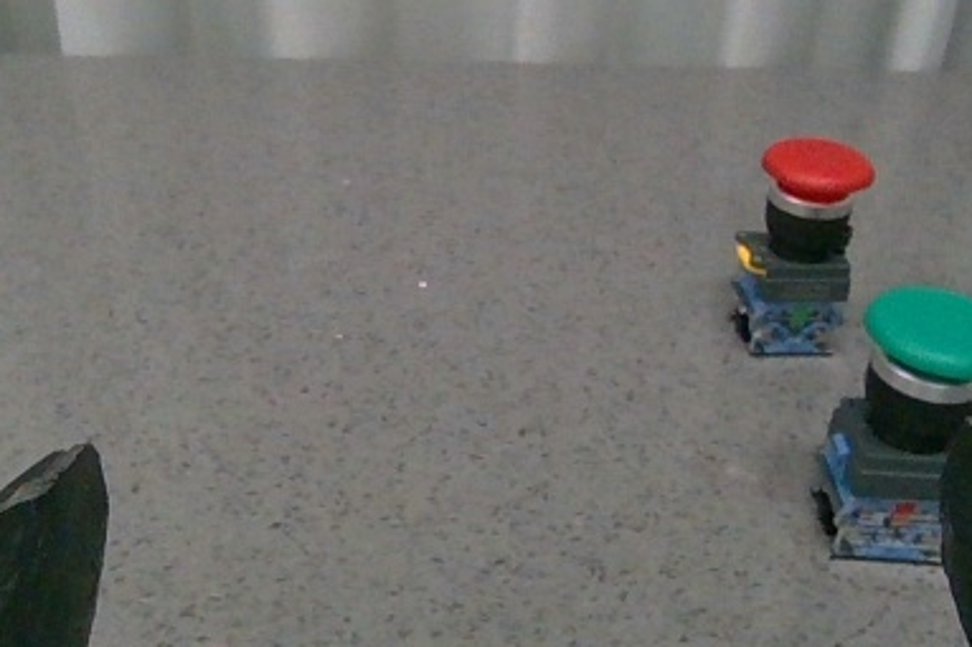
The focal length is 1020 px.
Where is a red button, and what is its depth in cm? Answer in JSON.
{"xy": [815, 171], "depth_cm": 35.4}
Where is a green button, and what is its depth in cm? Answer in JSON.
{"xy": [947, 336], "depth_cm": 26.1}
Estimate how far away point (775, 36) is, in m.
0.671
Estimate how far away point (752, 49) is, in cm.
67.2
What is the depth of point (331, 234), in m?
0.467
